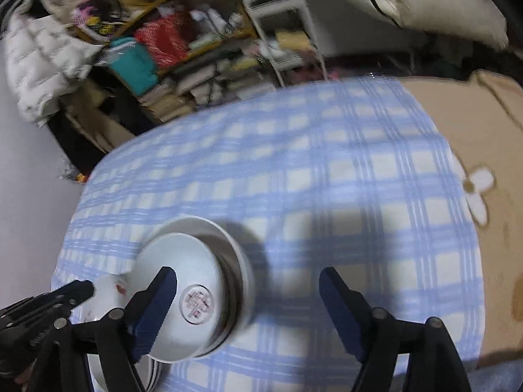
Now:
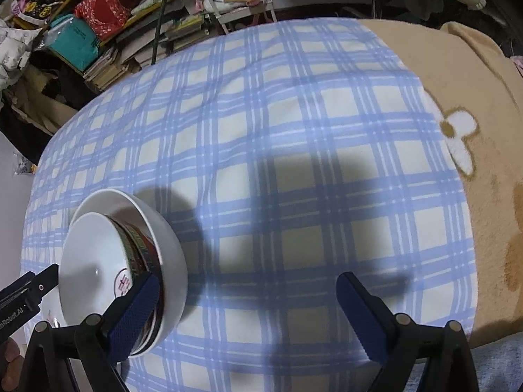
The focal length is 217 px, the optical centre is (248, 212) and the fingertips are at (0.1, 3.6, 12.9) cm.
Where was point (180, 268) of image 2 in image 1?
[251, 291]
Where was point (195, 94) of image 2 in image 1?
[265, 145]
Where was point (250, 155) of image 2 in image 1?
[313, 204]
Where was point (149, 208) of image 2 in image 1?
[232, 238]
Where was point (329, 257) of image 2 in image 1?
[369, 289]
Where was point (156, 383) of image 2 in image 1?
[194, 390]
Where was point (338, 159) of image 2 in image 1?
[381, 214]
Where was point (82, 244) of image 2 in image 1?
[162, 258]
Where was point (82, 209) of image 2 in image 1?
[165, 228]
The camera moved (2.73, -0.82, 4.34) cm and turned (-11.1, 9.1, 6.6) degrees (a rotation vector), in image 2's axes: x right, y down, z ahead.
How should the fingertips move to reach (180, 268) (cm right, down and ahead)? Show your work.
Match in image 1: (251, 291)
Lens distortion: too large to triangulate
Estimated depth ≈ 14.4 cm
Right of the camera ≈ -4.7 cm
Down from the camera ≈ 4.0 cm
From the fingertips = (right, down, depth) - fingertips = (-4.7, 4.0, 14.4) - (0.1, 3.6, 12.9) = (-4.8, 0.4, 1.5) cm
If I closed now, would that point be between the fingertips? maybe
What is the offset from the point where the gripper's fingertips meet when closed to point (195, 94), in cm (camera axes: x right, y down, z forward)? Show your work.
Match in image 1: (265, 145)
Lens distortion: too large to triangulate
Estimated depth ≈ 22.1 cm
Right of the camera ≈ -6.2 cm
Down from the camera ≈ -13.7 cm
From the fingertips = (right, down, depth) - fingertips = (-6.2, -13.7, 22.1) - (0.1, 3.6, 12.9) = (-6.3, -17.3, 9.2) cm
If I closed now, would that point be between the fingertips? no
